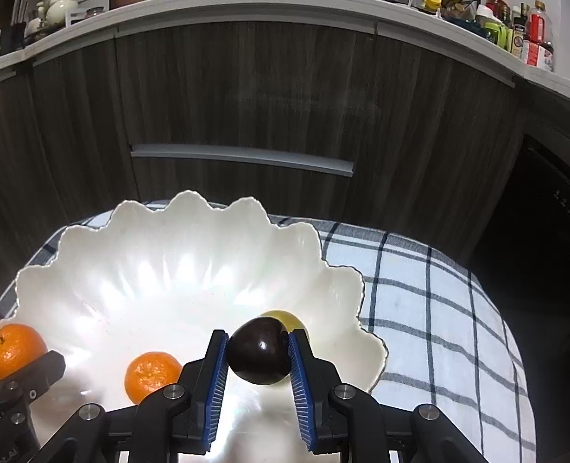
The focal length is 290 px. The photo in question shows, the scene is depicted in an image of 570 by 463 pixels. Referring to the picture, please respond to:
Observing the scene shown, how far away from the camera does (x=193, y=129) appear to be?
636 millimetres

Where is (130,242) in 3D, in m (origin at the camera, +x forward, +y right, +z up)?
(0.245, -0.146, -0.008)

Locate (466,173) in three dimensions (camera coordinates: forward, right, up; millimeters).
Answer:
(599, 452, 155)

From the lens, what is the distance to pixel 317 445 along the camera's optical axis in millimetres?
61

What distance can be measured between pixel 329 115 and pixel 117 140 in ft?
1.815

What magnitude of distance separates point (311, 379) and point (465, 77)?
670mm

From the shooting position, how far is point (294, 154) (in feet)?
2.139

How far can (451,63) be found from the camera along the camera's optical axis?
0.455m

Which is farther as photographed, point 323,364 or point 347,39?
point 347,39

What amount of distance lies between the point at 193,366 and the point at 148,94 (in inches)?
27.18

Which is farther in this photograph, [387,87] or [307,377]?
[387,87]

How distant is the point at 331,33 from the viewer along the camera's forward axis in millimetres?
470

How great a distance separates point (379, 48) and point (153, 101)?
523 millimetres

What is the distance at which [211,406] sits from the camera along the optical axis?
68mm

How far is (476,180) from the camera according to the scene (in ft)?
1.970

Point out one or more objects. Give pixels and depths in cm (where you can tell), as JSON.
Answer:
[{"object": "blue-and-white checked cloth", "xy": [440, 312], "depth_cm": 25.6}, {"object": "yellow-green fruit", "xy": [282, 317]}]

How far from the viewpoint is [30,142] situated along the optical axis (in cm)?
60.5

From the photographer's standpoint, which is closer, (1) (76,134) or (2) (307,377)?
(2) (307,377)
